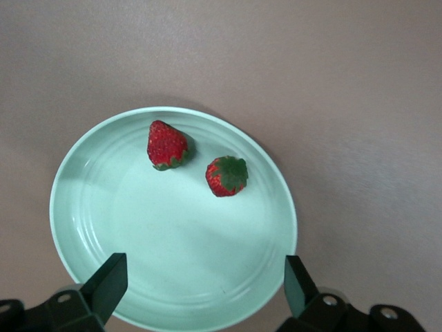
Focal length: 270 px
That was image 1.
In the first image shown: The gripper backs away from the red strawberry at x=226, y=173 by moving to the left.
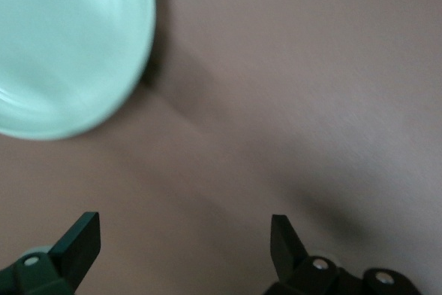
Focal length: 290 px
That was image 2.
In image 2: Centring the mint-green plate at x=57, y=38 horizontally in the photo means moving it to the right.
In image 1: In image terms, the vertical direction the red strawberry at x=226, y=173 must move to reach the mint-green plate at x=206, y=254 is down.
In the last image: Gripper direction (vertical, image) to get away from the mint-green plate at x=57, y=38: down.
